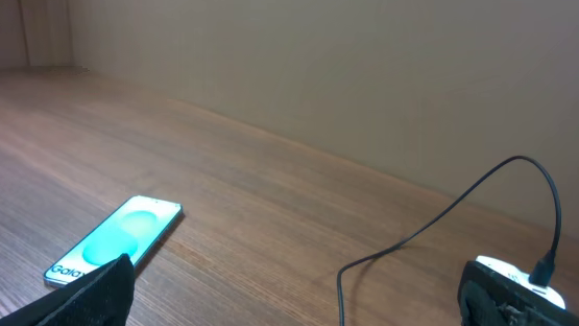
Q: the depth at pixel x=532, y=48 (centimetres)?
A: approximately 46.9cm
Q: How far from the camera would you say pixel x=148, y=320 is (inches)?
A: approximately 11.4in
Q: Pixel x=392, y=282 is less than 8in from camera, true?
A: no
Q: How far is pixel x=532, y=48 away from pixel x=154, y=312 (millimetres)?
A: approximately 576mm
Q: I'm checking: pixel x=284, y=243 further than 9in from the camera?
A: yes
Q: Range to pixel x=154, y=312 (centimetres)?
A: approximately 29.6cm
